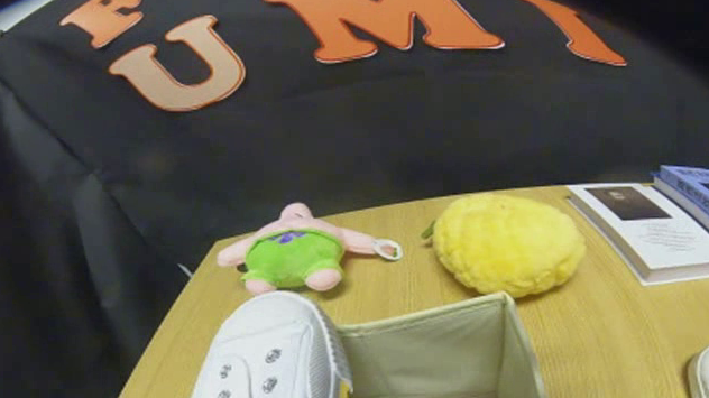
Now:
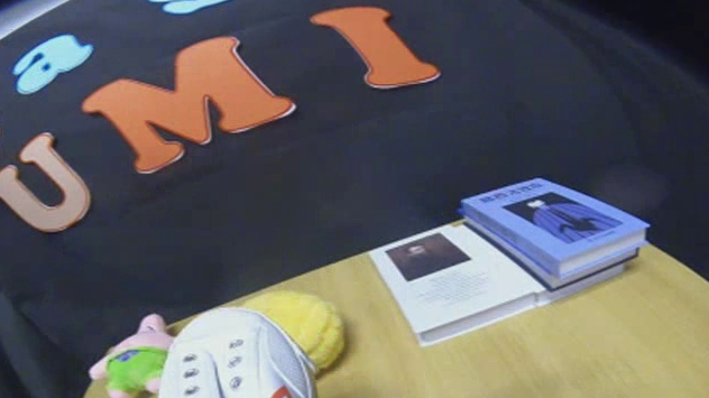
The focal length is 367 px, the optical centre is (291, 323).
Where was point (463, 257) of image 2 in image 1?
[665, 214]
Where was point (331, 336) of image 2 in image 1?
[580, 251]
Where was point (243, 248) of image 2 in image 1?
[415, 150]
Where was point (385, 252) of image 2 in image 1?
[585, 190]
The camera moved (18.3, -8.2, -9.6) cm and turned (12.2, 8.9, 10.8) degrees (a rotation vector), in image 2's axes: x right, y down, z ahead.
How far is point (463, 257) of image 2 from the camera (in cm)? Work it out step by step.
In image 1: (665, 214)
Lens distortion: too large to triangulate
Estimated depth ~ 49.8 cm
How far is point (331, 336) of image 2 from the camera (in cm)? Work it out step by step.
In image 1: (580, 251)
Lens distortion: too large to triangulate
Estimated depth ~ 43.5 cm
